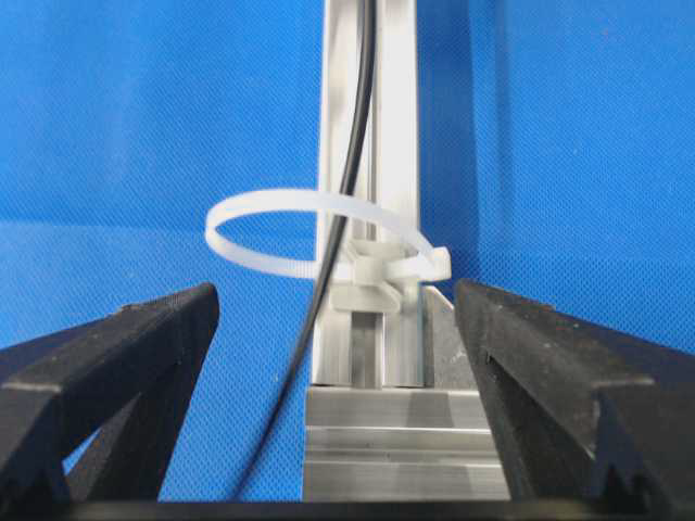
Input: What's the depth of pixel x=436, y=208 in this frame in cm? Format: JSON
Output: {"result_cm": 23.2}
Input: What's the depth to pixel x=476, y=465 in cm? Format: JSON
Output: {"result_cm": 17.6}
Input: Depth of pixel x=295, y=321 from the viewer in cm? Format: JSON
Output: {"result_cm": 21.8}
